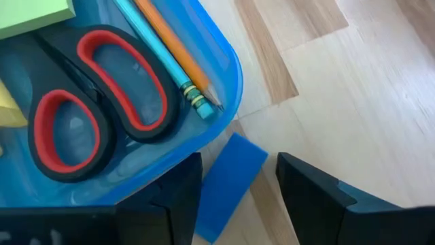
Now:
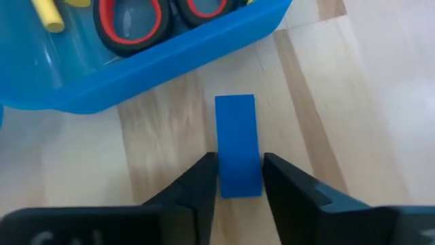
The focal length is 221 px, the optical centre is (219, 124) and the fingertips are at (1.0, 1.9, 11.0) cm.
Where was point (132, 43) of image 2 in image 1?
[70, 171]
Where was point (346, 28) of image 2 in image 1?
[301, 110]
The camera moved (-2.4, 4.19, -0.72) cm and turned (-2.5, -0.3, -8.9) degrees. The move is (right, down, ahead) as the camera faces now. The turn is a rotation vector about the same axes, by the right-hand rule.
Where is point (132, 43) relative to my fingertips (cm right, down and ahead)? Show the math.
Match in image 1: (70, 171)
Lens distortion: small
Corrected for the turn = (70, 171) rotated by (2.5, 0.3, 8.9) degrees = (68, 138)
Shift in y = 138 − 43 = 95 px
Pixels from centre = 138 − 124 = 14 px
Depth = (focal length × move down − pixels from centre × move ahead) ÷ shift = (221 × 4.19 − 14 × (-0.72)) ÷ 95 = (925.99 − (-10.08)) ÷ 95 = 936.07 ÷ 95 = 9.9 cm
Right of the camera = (x − centre x) × depth ÷ focal length = (132 − 219) × 9.9 ÷ 221 = -3.9 cm
Down from the camera = (y − centre y) × depth ÷ focal length = (43 − 124) × 9.9 ÷ 221 = -3.6 cm
From the fingertips = (right, down, depth) − fingertips = (-3.9, -3.6, 9.9) − (1.0, 1.9, 11.0) = (-4.9, -5.5, -1.1) cm
Between the fingers? no
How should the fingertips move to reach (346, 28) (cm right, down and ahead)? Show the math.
Match in image 1: (301, 110)
Lens distortion: small
Corrected for the turn = (301, 110) rotated by (2.5, 0.3, 8.9) degrees = (304, 113)
Shift in y = 113 − 28 = 85 px
Pixels from centre = 113 − 124 = -11 px
Depth = (focal length × move down − pixels from centre × move ahead) ÷ shift = (221 × 4.19 − (-11) × (-0.72)) ÷ 85 = (925.99 − 7.92) ÷ 85 = 918.07 ÷ 85 = 10.8 cm
Right of the camera = (x − centre x) × depth ÷ focal length = (346 − 219) × 10.8 ÷ 221 = 6.2 cm
Down from the camera = (y − centre y) × depth ÷ focal length = (28 − 124) × 10.8 ÷ 221 = -4.7 cm
From the fingertips = (right, down, depth) − fingertips = (6.2, -4.7, 10.8) − (1.0, 1.9, 11.0) = (5.2, -6.6, -0.2) cm
Between the fingers? no
